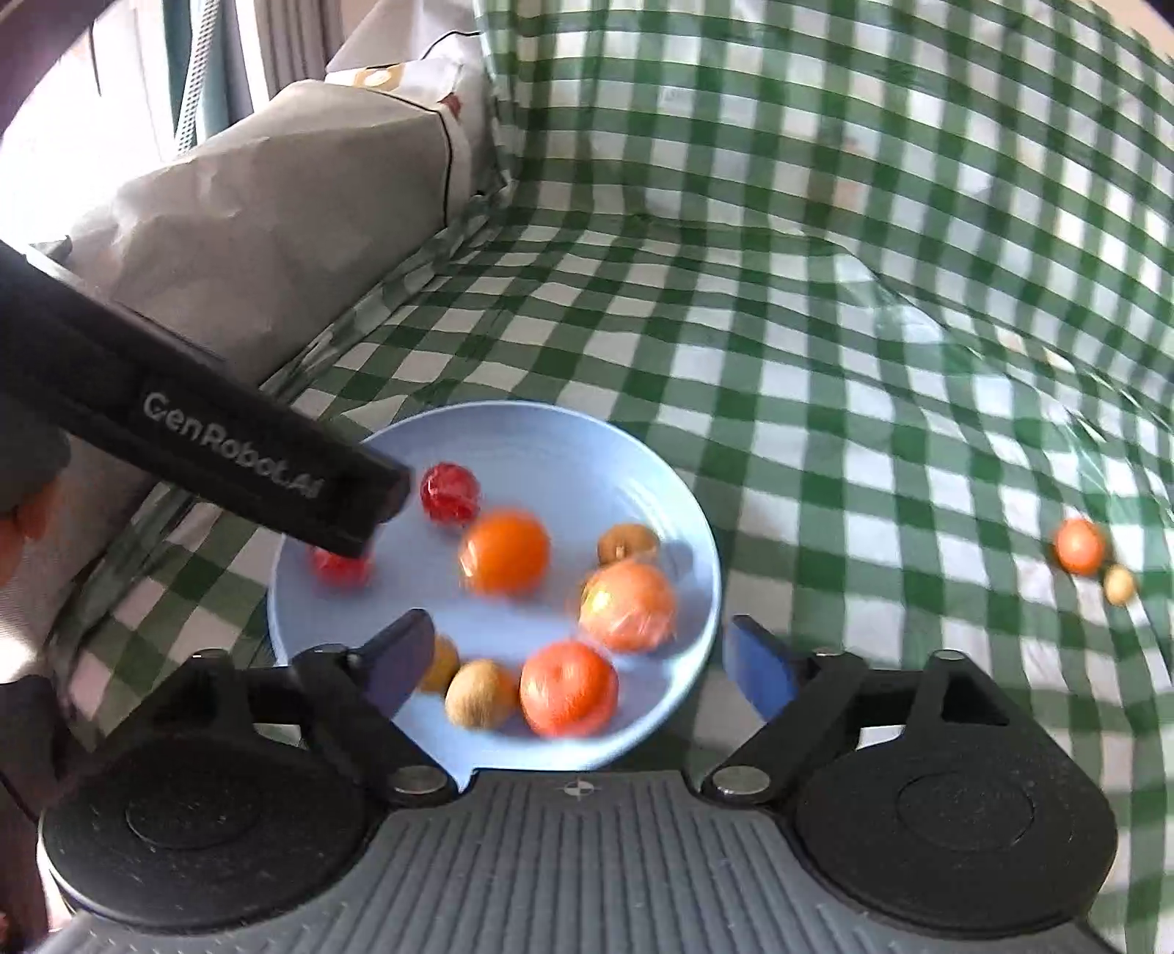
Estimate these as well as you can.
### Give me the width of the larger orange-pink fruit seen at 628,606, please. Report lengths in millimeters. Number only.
39

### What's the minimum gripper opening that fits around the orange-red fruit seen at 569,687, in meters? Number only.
0.037

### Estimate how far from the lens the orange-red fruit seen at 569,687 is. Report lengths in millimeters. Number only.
189

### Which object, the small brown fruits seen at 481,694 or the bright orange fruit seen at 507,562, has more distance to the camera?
bright orange fruit

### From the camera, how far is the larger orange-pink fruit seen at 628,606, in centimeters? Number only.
20.9

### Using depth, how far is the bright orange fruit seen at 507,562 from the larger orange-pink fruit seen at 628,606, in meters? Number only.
0.054

